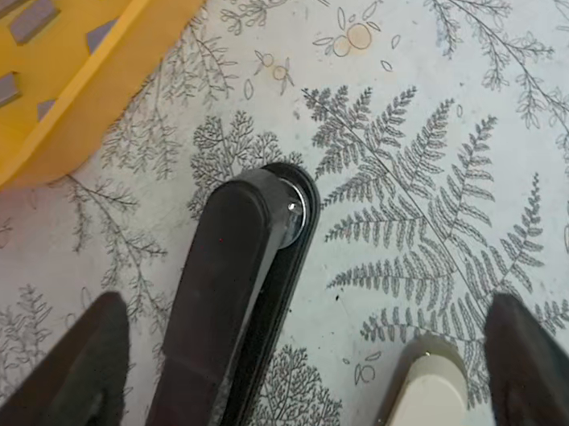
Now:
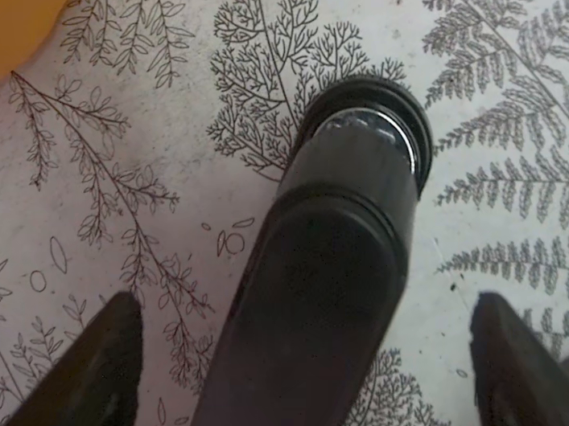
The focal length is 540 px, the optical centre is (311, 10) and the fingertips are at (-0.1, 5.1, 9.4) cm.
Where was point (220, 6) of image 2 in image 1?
[197, 127]
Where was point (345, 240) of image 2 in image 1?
[241, 199]
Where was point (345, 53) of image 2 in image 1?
[268, 150]
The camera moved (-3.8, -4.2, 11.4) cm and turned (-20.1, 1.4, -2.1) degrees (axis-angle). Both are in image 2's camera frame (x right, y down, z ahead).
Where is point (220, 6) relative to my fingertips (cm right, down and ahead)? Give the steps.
Same point in image 1: (197, 127)
Lens distortion: small, but non-square pixels can throw off triangulation
Estimated depth: about 15.9 cm
Right of the camera = (x - centre x) * depth / focal length = (220 - 311) * 15.9 / 540 = -2.7 cm
Down from the camera = (y - centre y) * depth / focal length = (6 - 10) * 15.9 / 540 = -0.1 cm
Offset = (right, down, depth) - fingertips = (-2.7, -0.1, 15.9) - (-0.1, 5.1, 9.4) = (-2.6, -5.2, 6.5) cm
Between the fingers? no
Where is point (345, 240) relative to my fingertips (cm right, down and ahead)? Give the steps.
Same point in image 1: (241, 199)
Lens distortion: small
Corrected for the turn = (241, 199) rotated by (20.1, -1.4, 2.1) degrees = (229, 0)
Parallax in y = 0 - 240 = -240 px
Pixels from centre = 0 - 10 = -10 px
Depth = (focal length * move down - pixels from centre * move ahead) / parallax = (540 * (-4.2) - (-10) * 11.4) / (-240) = (-2268 - (-114)) / (-240) = -2154 / (-240) = 9.0 cm
Right of the camera: about 0.6 cm
Down from the camera: about 3.6 cm
Offset = (right, down, depth) - fingertips = (0.6, 3.6, 9.0) - (-0.1, 5.1, 9.4) = (0.7, -1.5, -0.4) cm
Between the fingers? maybe
